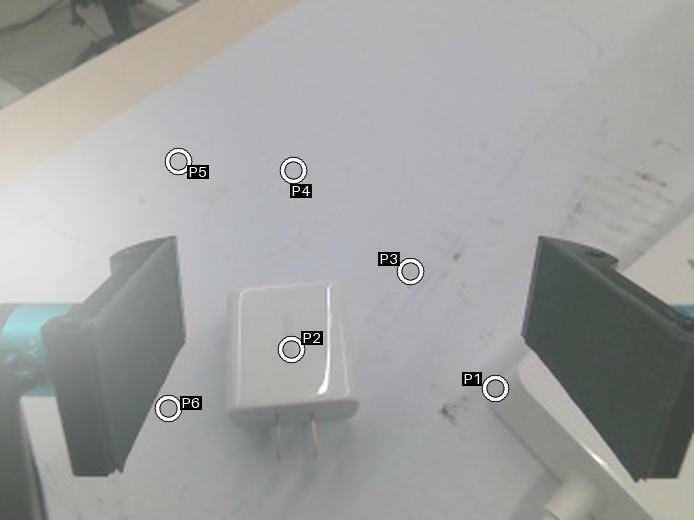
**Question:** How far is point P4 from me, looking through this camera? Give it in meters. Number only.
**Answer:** 0.256

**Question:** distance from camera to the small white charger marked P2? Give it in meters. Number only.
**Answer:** 0.170

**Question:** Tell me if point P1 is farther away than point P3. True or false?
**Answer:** False.

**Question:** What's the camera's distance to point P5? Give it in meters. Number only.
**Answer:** 0.255

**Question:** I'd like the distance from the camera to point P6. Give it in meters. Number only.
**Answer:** 0.181

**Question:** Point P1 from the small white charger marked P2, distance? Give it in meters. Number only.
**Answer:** 0.082

